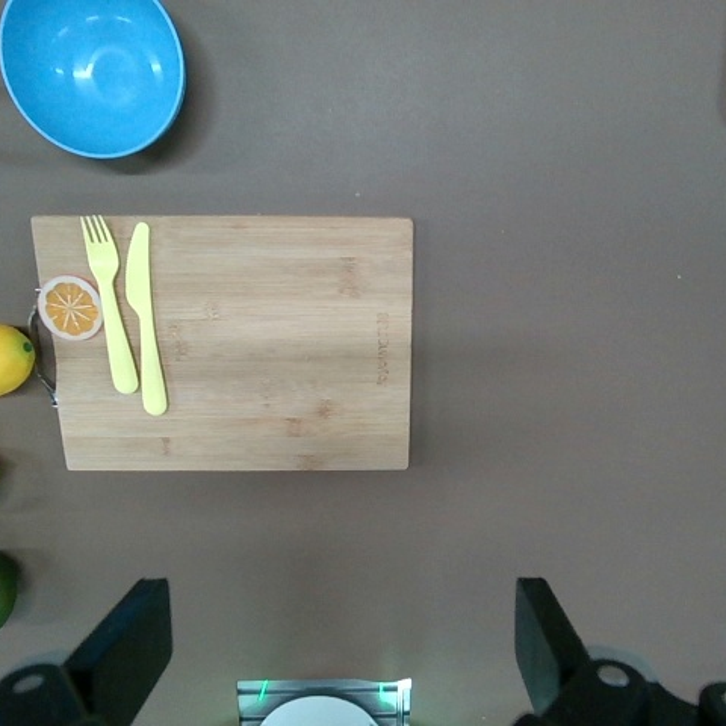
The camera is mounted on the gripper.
Q: on the wrist cam picture how far up or down is the knife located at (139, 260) from where the fingers aim
A: 126 mm up.
Q: lateral delta fingertips to the knife
A: Close to 200 mm to the left.
Q: Determine the axial distance between the fingertips and the knife.
A: 356 mm or so.
